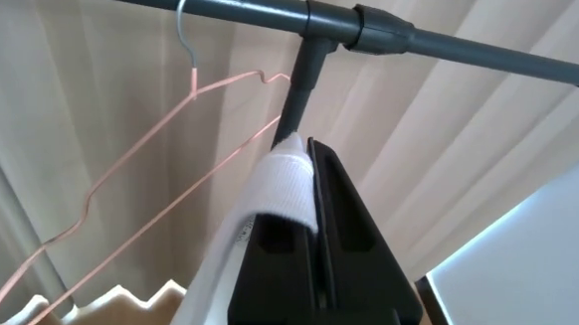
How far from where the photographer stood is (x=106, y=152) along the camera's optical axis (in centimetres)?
61.2

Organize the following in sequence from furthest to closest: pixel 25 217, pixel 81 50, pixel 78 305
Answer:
pixel 78 305 → pixel 25 217 → pixel 81 50

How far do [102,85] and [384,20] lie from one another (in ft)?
1.49

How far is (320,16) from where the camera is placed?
0.23 m

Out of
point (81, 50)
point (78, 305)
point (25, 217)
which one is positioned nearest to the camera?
point (81, 50)

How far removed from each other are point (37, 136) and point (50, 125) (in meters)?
0.04

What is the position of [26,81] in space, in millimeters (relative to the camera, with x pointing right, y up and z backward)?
(-400, 123, -470)

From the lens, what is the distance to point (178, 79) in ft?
1.74

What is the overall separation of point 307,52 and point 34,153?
58.5 cm

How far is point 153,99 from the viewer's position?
54.9cm

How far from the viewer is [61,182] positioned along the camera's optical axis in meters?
0.64

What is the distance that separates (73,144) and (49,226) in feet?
1.02

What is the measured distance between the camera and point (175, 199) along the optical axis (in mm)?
773

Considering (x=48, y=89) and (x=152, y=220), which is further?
(x=152, y=220)

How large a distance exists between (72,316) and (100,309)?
0.08 m

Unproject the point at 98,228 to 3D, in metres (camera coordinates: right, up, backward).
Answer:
(-0.484, -0.167, -0.793)

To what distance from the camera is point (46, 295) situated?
3.182ft

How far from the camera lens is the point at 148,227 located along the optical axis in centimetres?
82.0

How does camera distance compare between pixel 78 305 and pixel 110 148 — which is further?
pixel 78 305

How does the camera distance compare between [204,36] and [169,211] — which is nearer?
[204,36]

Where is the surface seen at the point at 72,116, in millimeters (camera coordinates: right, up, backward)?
(-373, 79, -534)

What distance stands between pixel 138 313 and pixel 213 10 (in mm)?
1107

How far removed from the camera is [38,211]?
2.291ft
